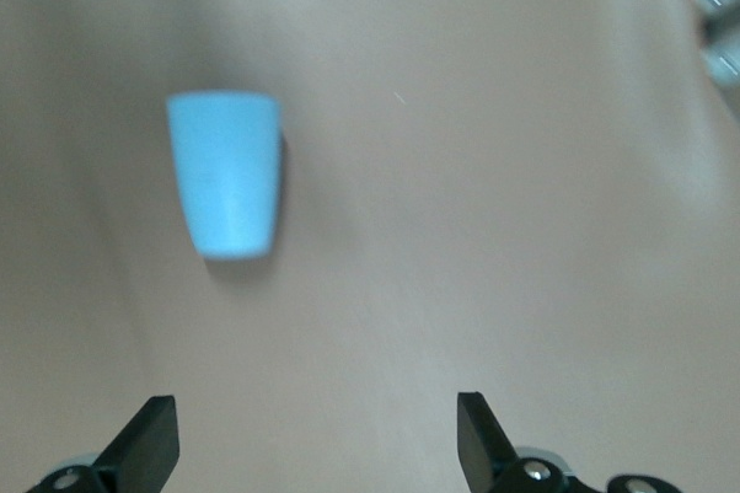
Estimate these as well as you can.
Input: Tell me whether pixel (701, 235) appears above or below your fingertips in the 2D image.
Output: above
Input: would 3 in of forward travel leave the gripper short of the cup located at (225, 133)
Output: yes
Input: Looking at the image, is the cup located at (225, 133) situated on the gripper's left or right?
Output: left
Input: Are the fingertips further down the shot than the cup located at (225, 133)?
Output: yes
